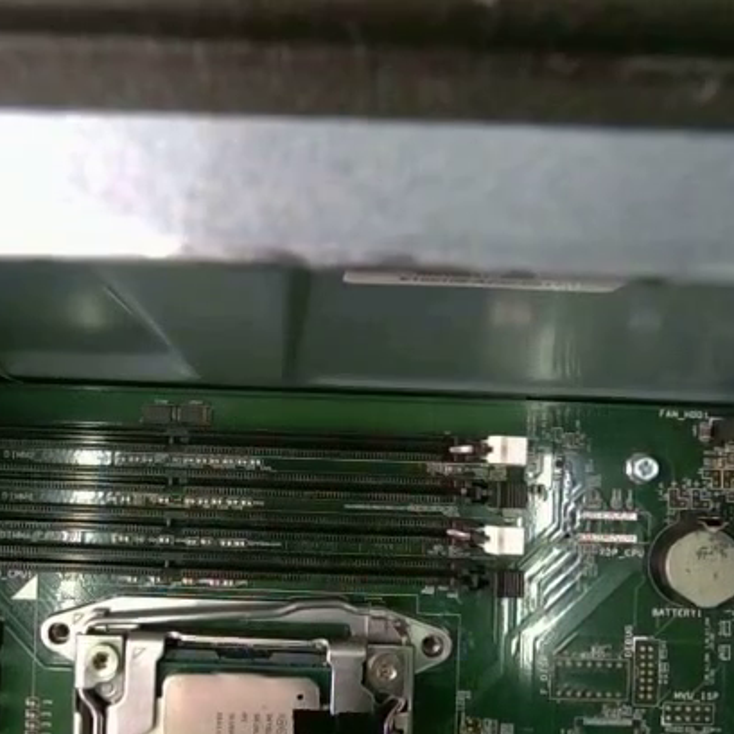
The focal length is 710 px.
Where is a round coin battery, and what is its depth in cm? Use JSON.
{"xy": [699, 562], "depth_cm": 17.4}
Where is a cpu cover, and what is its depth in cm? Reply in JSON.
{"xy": [137, 690], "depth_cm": 17.2}
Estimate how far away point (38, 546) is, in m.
0.179
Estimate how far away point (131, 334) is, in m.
0.127
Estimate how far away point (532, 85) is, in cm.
3.1
